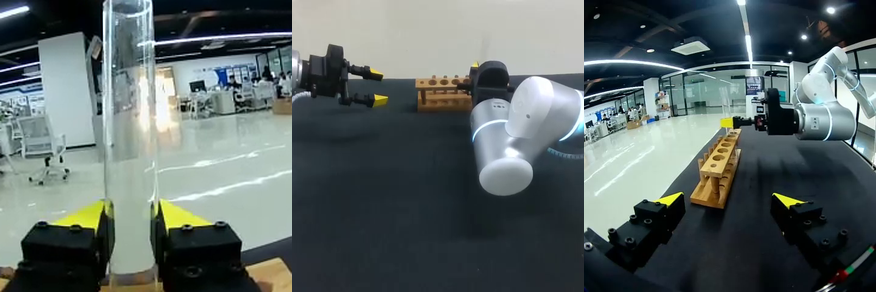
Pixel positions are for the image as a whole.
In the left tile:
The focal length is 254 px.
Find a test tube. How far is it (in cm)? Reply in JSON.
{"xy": [131, 132], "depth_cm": 9.6}
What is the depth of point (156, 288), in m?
0.09
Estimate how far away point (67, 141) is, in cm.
487.4
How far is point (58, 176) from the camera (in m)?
3.21
